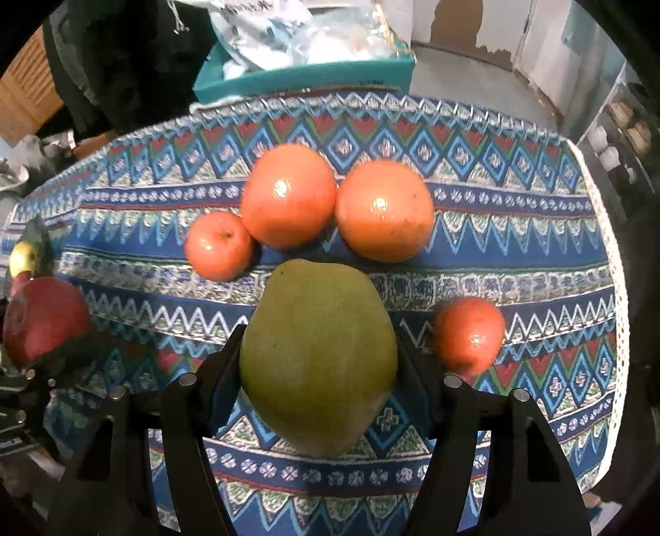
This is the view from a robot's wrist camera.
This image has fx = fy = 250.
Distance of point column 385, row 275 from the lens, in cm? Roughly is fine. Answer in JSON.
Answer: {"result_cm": 17}
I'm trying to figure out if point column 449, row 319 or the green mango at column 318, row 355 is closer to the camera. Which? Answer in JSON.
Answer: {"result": "green mango at column 318, row 355"}
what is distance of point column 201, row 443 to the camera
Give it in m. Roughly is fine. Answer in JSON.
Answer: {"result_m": 0.05}
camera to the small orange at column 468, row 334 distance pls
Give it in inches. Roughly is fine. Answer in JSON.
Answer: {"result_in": 5}
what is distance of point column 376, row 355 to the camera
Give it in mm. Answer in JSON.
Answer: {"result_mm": 82}
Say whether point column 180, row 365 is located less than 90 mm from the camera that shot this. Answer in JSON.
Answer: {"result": false}
